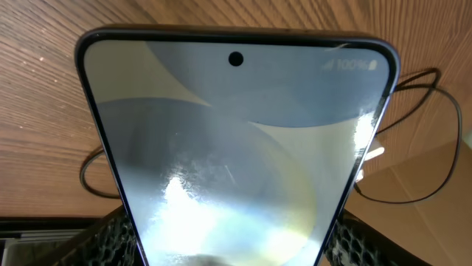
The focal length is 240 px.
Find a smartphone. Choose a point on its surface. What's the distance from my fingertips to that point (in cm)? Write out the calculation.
Where the fingertips would meet: pixel (233, 218), depth ≈ 9.5 cm
Smartphone: pixel (238, 110), depth ≈ 6.3 cm
Forward = object depth − fingertip depth = 6.3 − 9.5 = -3.2 cm
Right of the fingertips ≈ 0.2 cm
Down from the fingertips ≈ -4.0 cm
Straight-line distance = √(forward² + right² + down²) = √((-3.2)² + 0.2² + (-4.0)²) = 5.1 cm
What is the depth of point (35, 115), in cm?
19.2
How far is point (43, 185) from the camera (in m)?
0.28
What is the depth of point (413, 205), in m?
0.76
